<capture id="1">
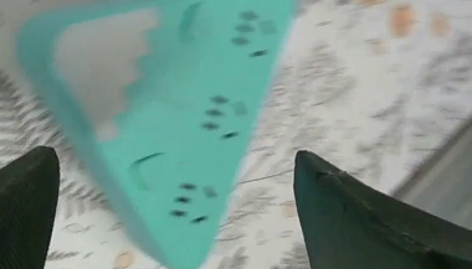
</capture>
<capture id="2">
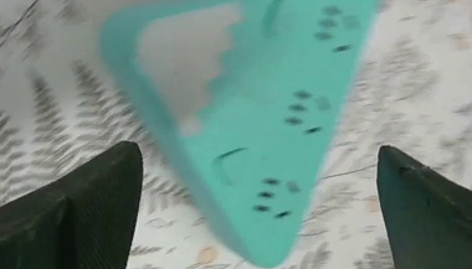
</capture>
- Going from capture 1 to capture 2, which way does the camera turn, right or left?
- left
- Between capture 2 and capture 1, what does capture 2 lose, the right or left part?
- right
